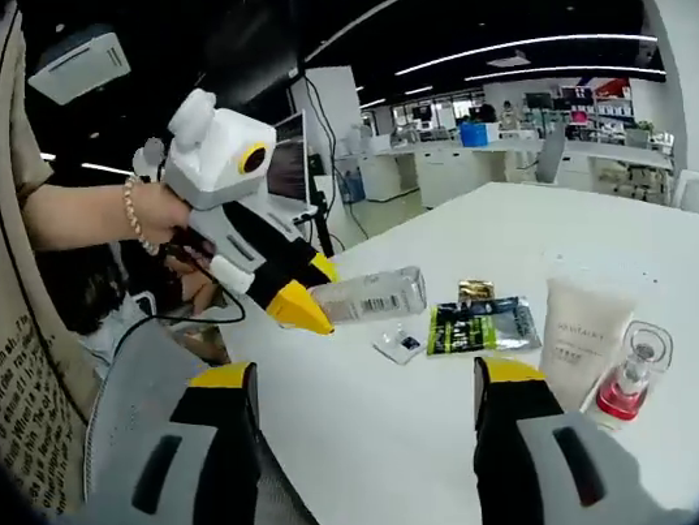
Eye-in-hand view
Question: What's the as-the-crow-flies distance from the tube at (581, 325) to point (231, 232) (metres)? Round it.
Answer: Just about 0.24 m.

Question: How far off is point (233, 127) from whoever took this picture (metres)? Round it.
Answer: About 0.16 m from the camera.

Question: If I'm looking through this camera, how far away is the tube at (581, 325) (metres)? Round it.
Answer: 0.12 m.

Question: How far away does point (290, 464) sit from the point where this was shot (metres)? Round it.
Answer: Depth: 0.23 m.

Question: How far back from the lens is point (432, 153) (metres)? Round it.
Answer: It's about 2.67 m away.

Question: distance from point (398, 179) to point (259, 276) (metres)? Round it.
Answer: It comes to 3.82 m.

